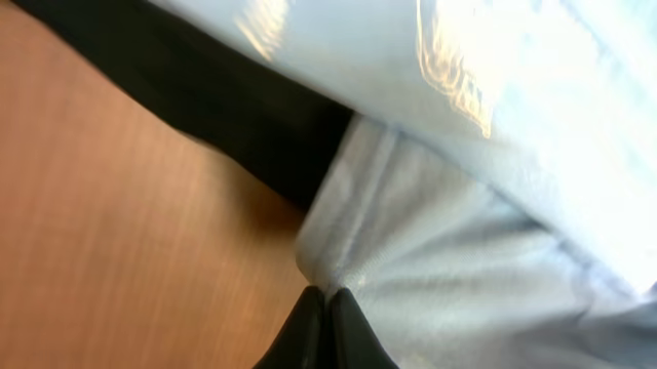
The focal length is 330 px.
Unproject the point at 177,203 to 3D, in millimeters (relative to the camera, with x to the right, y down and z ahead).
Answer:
(-67, 9, 149)

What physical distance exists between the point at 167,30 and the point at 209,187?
0.065m

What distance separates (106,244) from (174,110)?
70 mm

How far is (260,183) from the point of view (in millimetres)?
151

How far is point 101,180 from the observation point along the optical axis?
5.66 inches

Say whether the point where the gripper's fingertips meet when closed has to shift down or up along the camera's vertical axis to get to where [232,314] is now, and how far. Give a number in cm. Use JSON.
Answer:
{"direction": "down", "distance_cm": 3.0}

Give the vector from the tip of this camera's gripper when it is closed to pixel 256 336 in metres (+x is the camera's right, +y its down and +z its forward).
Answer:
(-0.035, 0.042, 0.072)

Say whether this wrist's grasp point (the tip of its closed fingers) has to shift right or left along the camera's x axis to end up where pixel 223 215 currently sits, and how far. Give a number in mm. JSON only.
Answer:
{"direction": "left", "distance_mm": 47}

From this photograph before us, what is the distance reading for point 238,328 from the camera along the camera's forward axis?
0.165 m

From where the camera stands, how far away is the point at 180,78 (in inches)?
5.18

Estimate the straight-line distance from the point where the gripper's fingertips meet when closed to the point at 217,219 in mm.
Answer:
78

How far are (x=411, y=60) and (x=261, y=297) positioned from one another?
0.129 metres

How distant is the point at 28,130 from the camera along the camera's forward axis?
0.137 m

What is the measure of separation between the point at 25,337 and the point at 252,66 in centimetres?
16.2

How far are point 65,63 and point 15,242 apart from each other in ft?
0.266

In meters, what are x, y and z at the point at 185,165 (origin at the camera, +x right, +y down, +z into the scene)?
(-0.062, -0.008, 0.146)

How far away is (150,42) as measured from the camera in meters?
0.127

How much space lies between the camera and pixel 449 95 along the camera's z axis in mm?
144

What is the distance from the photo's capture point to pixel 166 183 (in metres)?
0.147

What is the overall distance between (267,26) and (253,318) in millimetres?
134

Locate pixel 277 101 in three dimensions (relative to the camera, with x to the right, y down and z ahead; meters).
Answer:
(-0.020, -0.034, 0.138)

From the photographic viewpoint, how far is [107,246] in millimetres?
149
